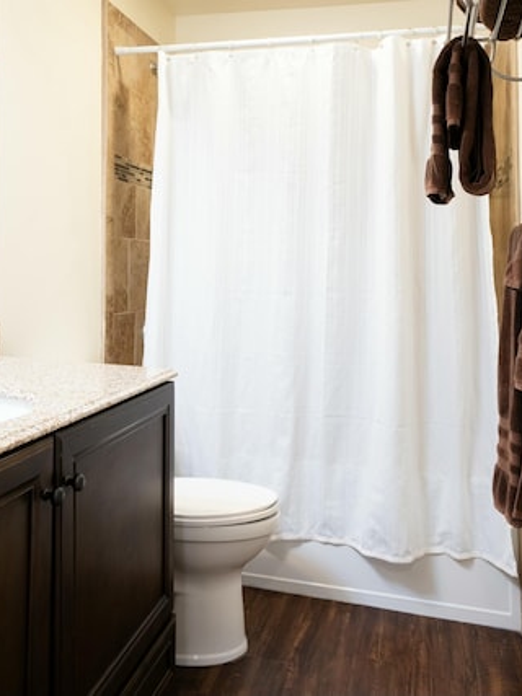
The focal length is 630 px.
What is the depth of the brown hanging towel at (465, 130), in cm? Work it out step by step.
Endpoints: (450, 39), (449, 201)
True size ~ 37.7 cm
Size in pixels = sqrt((450 - 449)**2 + (201 - 39)**2) = 162 px
Distance = focal length * true size / size in pixels = 630 * 37.7 / 162 = 146.6 cm
